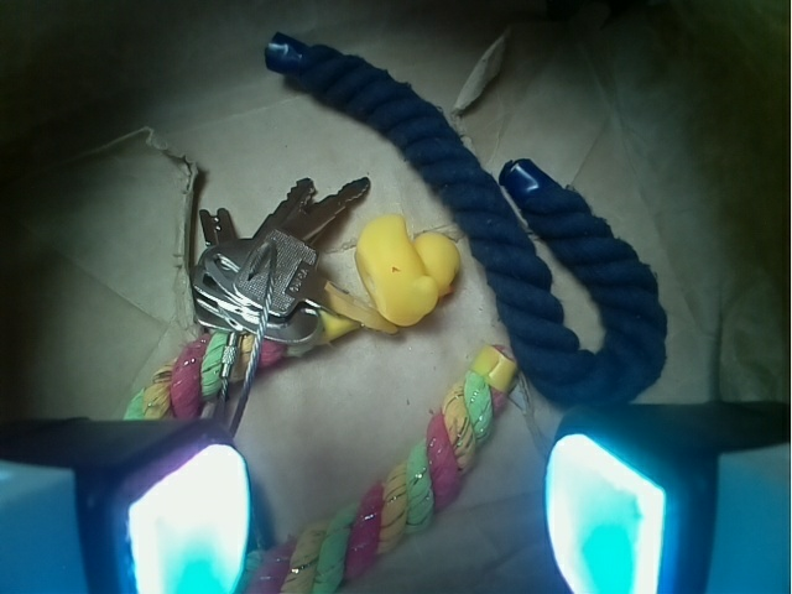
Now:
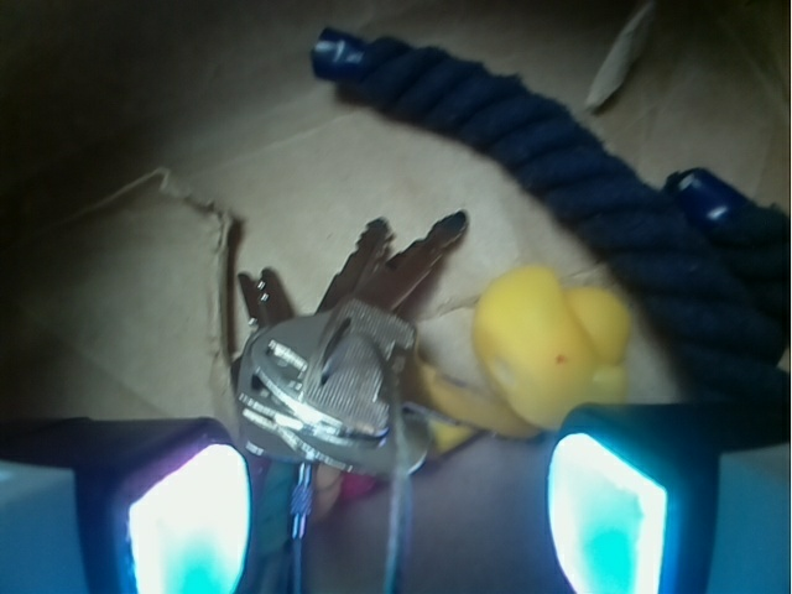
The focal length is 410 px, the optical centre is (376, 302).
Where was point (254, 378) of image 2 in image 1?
[204, 277]
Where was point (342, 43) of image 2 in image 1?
[286, 46]
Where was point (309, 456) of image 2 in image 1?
[238, 327]
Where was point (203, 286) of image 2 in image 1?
[173, 218]
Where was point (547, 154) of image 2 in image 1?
[419, 141]
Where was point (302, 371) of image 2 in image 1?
[237, 273]
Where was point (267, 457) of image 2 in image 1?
[211, 327]
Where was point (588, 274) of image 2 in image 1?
[447, 228]
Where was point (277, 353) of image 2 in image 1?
[222, 262]
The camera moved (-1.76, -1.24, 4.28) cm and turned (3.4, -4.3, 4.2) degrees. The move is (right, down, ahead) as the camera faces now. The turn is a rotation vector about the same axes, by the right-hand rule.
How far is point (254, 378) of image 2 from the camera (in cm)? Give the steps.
Match in image 1: (204, 277)
Lens distortion: small
Corrected for the turn = (204, 277) rotated by (-3.4, 4.3, -4.2) degrees = (239, 313)
Parallax in y = 313 - 378 = -65 px
Pixels from centre = 313 - 302 = 11 px
Depth = (focal length * move down - pixels from centre * move ahead) / parallax = (410 * (-1.24) - 11 * 4.28) / (-65) = (-508.4 - 47.08) / (-65) = -555.48 / (-65) = 8.5 cm
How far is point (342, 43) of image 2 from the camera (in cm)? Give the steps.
Match in image 1: (286, 46)
Lens distortion: too large to triangulate
Depth by eye ~ 10.0 cm
